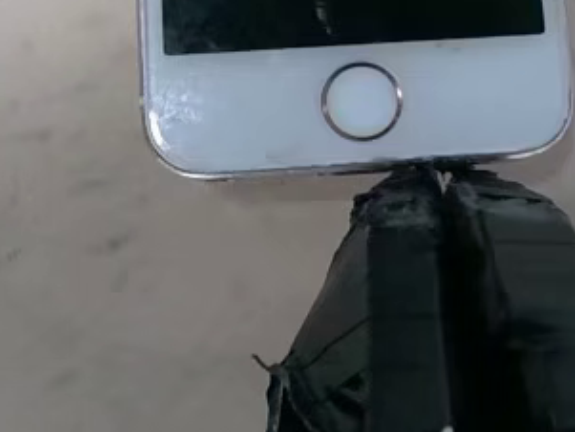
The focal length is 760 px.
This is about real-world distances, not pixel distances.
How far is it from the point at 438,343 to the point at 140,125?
0.062 metres

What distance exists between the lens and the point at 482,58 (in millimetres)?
97

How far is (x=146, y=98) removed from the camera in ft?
0.332

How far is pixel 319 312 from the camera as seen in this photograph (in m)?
0.072

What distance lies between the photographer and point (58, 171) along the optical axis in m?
0.111

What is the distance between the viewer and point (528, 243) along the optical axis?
0.234 feet

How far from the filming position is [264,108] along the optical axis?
99 mm

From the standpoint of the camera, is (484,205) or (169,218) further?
(169,218)

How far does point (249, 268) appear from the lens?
0.109 m

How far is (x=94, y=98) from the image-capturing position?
0.361 ft

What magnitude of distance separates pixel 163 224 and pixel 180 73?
0.90 inches

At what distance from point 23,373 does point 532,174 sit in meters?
0.078

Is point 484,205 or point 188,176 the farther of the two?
point 188,176

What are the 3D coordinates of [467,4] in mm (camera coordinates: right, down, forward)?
(24, -28, 96)

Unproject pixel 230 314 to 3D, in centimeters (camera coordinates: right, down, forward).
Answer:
(-0.8, 1.4, 11.0)

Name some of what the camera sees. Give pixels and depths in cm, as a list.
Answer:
- round home button (363, 104): 9.7 cm
